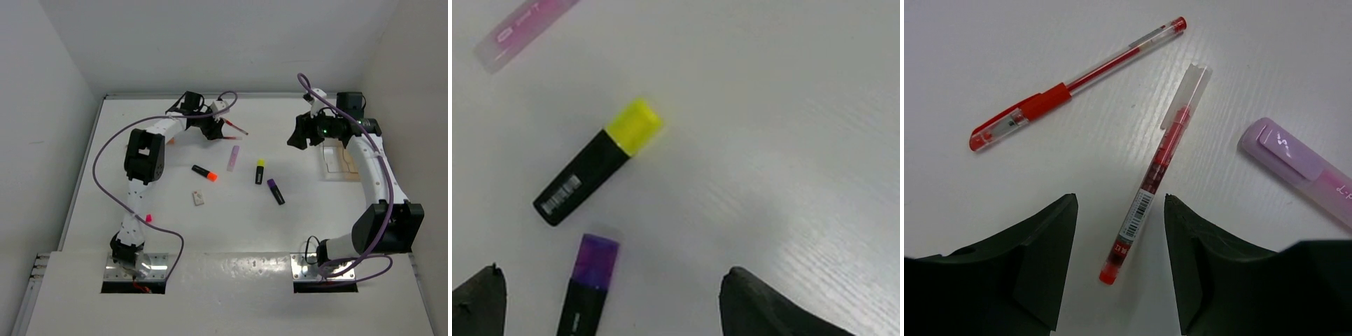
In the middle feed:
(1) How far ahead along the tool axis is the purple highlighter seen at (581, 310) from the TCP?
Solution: Close to 10.4 centimeters.
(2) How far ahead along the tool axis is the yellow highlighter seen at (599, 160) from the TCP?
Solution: Close to 18.1 centimeters.
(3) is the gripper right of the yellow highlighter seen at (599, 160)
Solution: yes
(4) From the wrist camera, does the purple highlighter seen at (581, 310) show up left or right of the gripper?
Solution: Easy: left.
